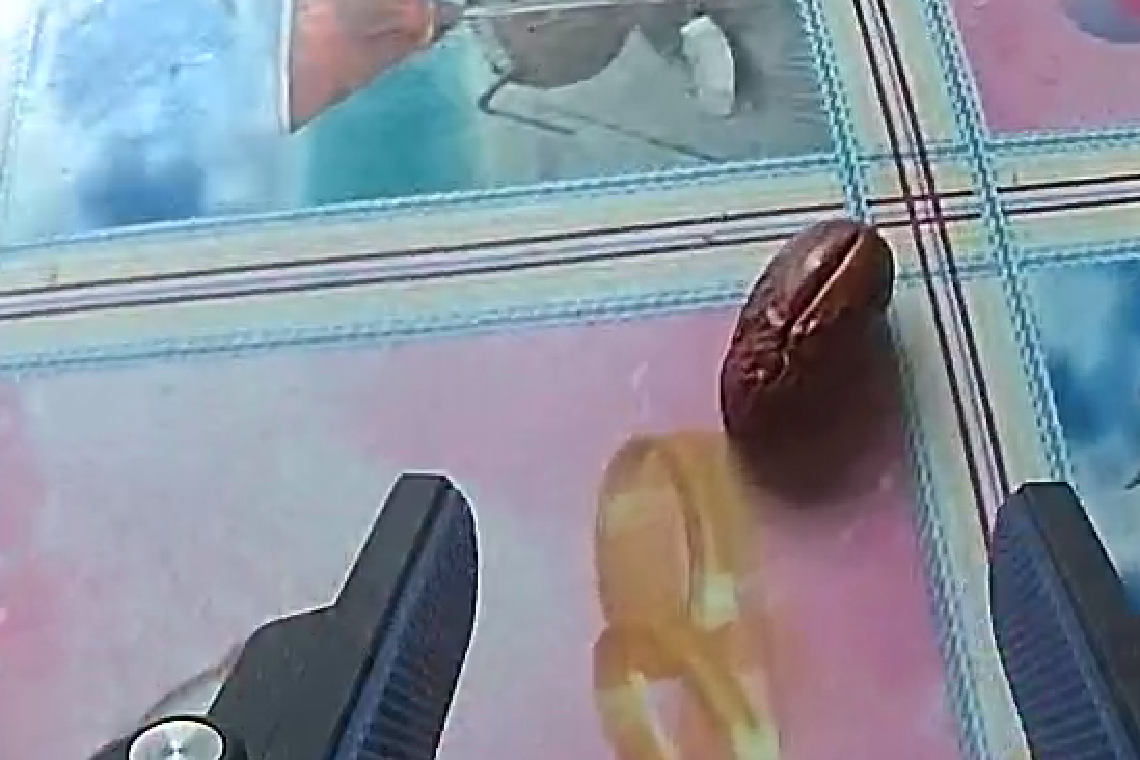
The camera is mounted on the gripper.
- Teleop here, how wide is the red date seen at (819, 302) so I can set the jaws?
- 0.6 in.
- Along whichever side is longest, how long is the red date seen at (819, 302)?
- 1.2 in.
